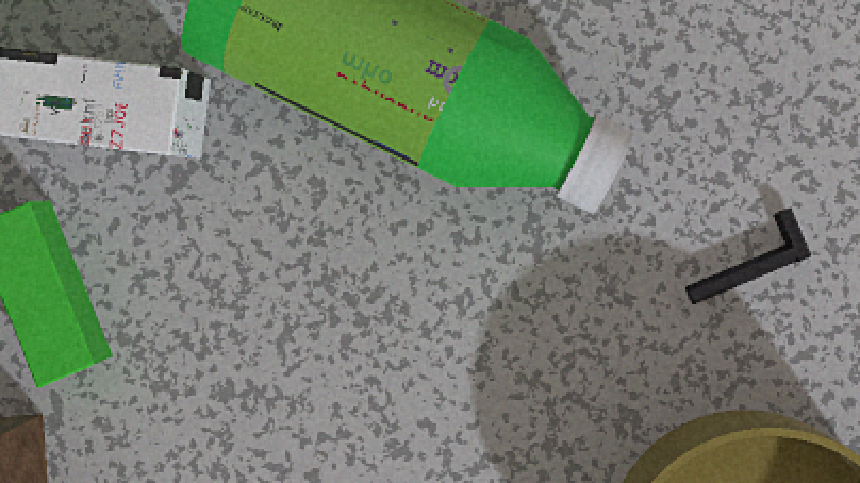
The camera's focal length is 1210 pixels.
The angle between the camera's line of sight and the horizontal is 86 deg.
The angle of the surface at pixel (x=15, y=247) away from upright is 90 deg.
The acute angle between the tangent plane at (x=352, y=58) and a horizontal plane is 12 deg.
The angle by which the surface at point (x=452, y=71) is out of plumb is 80 deg.
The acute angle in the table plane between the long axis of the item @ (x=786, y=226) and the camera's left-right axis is 23 deg.
